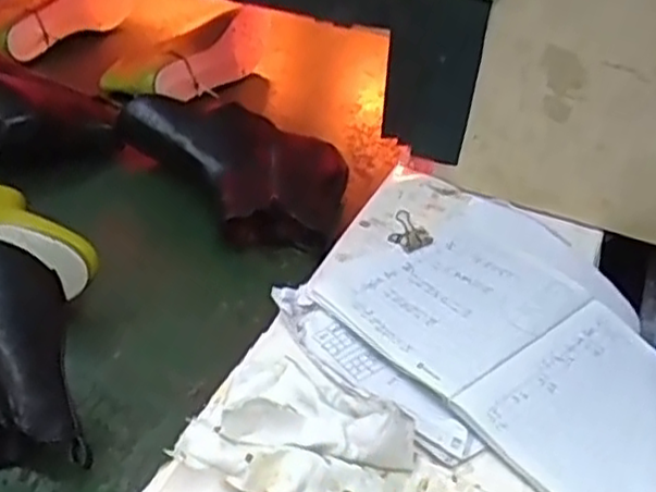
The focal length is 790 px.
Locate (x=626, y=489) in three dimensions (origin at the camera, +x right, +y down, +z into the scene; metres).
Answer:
(0.207, 0.169, 0.545)

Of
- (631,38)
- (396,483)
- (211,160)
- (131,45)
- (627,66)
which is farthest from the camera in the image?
(131,45)

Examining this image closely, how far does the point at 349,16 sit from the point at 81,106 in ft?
1.07

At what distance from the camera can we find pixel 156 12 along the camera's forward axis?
1239 mm

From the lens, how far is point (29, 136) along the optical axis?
2.797 feet

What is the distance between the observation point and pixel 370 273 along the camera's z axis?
2.284 feet

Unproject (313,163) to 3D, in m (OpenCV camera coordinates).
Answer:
(-0.015, -0.087, 0.844)

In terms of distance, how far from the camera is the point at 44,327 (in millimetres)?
559

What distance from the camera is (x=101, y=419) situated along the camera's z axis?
607mm

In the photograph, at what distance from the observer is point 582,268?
740mm

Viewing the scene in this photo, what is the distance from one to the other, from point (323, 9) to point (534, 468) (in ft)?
1.58

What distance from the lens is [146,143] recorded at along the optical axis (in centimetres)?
88.7

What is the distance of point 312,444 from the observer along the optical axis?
51.9 centimetres

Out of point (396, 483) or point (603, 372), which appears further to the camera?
point (603, 372)

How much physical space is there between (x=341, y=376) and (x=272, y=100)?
596 mm

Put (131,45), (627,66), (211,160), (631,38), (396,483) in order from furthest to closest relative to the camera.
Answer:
1. (131,45)
2. (211,160)
3. (627,66)
4. (631,38)
5. (396,483)

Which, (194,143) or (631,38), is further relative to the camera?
(194,143)

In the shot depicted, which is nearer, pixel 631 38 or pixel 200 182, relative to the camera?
pixel 631 38

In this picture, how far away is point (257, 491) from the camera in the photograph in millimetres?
500

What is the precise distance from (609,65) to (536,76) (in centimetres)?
7.0

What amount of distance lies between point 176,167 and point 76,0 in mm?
414

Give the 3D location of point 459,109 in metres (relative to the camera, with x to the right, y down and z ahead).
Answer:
(0.131, -0.136, 0.788)

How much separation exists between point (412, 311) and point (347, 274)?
2.71 inches
